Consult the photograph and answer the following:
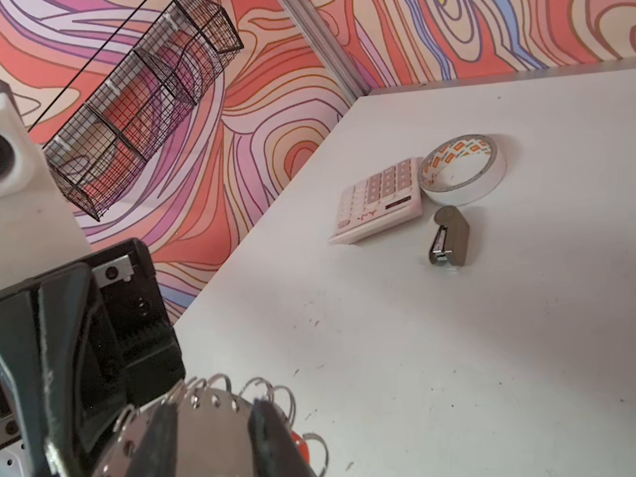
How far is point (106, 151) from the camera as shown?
2.014 feet

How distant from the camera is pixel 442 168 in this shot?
22.02 inches

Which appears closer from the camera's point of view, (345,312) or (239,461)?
(239,461)

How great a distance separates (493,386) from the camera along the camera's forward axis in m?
0.390

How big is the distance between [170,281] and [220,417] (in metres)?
0.739

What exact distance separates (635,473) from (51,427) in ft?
1.142

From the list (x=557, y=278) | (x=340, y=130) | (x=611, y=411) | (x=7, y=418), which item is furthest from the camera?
(x=340, y=130)

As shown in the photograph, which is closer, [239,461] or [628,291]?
[239,461]

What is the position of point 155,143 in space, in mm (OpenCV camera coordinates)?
(-297, -162, 671)

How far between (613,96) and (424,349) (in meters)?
0.325

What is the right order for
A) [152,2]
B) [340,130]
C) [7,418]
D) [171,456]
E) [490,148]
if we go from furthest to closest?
1. [340,130]
2. [152,2]
3. [490,148]
4. [7,418]
5. [171,456]

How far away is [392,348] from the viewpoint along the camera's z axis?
1.513ft

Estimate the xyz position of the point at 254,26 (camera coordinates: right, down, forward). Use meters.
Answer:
(-0.126, -0.397, 0.755)

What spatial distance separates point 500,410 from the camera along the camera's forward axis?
0.377 m

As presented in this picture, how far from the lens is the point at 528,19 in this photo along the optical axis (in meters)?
0.579

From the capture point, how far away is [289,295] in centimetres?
60.5

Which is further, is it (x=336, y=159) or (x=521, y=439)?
(x=336, y=159)

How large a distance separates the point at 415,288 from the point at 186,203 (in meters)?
0.468

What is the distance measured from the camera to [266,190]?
0.849 metres

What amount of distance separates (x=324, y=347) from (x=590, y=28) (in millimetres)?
470

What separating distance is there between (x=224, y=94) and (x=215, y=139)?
3.42 inches

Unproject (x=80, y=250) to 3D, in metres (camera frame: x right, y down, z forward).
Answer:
(-0.112, 0.007, 0.169)

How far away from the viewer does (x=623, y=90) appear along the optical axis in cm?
50.5
